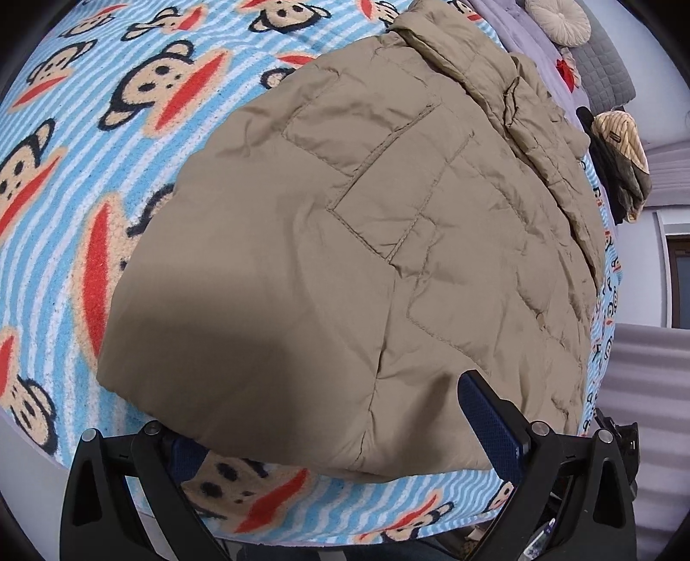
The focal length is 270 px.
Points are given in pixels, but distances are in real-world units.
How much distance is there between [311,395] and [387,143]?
0.129m

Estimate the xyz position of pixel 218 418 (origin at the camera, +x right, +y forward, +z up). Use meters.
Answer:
(-0.039, 0.068, -0.038)

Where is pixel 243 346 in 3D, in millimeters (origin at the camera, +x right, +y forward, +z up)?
(-32, 76, -16)

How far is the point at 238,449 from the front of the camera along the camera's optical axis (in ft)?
0.234

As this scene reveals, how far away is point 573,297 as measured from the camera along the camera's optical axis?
24.3 centimetres

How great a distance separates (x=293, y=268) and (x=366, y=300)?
3.3cm

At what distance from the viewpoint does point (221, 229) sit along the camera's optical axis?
0.079 m

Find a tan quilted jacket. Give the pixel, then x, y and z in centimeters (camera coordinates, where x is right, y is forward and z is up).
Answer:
(345, 258), at (-0.1, 10.8, 1.5)

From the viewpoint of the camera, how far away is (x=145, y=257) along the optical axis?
0.209 ft

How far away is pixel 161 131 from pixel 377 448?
18.2 cm

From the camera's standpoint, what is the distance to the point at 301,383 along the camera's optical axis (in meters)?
0.085

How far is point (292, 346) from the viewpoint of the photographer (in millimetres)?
86

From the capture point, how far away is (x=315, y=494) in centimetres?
10.7

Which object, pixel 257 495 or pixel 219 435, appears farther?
pixel 257 495

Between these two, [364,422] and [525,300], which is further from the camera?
[525,300]

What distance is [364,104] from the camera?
120 millimetres

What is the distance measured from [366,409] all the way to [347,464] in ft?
0.080

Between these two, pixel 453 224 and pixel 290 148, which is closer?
pixel 290 148
